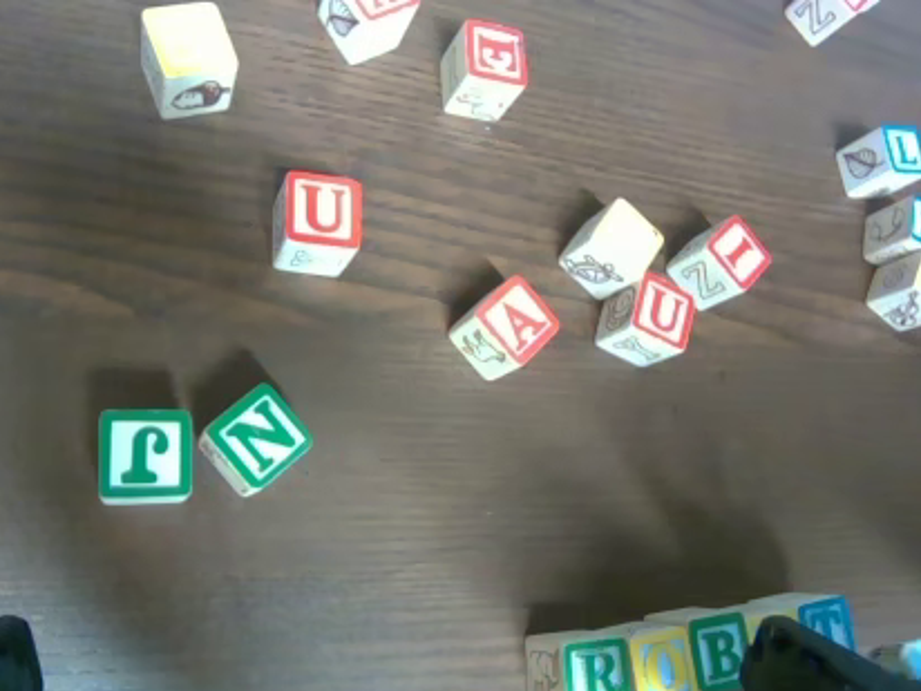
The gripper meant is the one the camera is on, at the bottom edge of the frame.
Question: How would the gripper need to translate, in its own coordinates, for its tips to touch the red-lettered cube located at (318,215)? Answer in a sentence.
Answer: The move is 2.6 cm left, 1.3 cm up and 21.9 cm forward.

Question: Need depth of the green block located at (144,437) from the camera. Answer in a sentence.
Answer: It's roughly 24.9 cm from the lens.

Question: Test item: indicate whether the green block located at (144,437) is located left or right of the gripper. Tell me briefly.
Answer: Left, judging by the image.

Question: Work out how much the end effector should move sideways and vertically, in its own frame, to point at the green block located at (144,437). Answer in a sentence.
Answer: To center the green block located at (144,437) on the tool axis, the gripper moves 8.2 cm left and 4.8 cm down.

